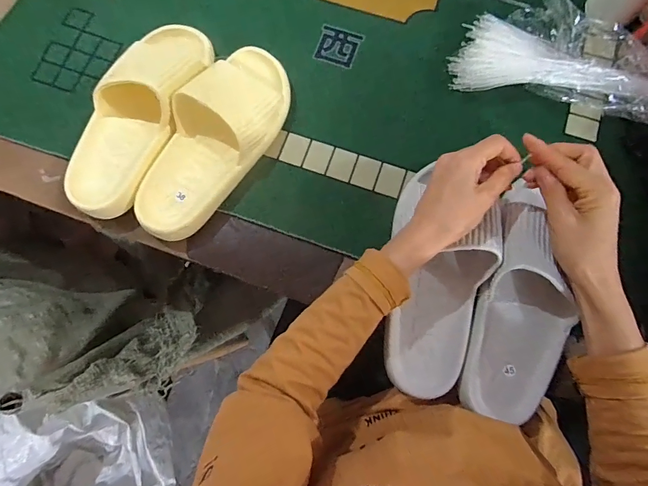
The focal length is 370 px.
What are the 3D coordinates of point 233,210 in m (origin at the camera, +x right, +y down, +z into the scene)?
(-0.106, -0.038, 0.448)

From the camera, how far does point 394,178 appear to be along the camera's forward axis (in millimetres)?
447

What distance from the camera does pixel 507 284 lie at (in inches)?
15.48

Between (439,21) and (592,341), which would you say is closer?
(592,341)

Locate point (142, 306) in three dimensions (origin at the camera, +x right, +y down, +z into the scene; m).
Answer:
(-0.457, 0.161, 0.968)

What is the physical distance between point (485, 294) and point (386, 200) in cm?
15.4

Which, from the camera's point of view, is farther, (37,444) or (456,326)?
(37,444)

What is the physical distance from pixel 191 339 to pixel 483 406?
1.414ft

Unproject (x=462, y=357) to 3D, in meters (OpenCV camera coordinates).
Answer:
(0.146, 0.121, 0.386)

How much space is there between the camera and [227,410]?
0.316 m

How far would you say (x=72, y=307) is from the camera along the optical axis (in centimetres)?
59.0

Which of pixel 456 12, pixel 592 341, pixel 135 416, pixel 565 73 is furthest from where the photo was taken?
pixel 135 416

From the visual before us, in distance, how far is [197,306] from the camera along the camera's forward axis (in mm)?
679

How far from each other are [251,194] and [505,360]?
342mm

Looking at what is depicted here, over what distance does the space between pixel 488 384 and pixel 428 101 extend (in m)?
0.354

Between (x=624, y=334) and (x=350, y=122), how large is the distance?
0.373 metres

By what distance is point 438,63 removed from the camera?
483mm

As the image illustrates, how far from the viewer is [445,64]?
0.474 m

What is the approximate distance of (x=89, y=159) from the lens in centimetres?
44.1

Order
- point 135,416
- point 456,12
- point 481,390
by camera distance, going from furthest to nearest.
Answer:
point 135,416 → point 456,12 → point 481,390

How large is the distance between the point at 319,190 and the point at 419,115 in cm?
17.5

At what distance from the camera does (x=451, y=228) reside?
0.328 m

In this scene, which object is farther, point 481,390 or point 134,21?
point 134,21
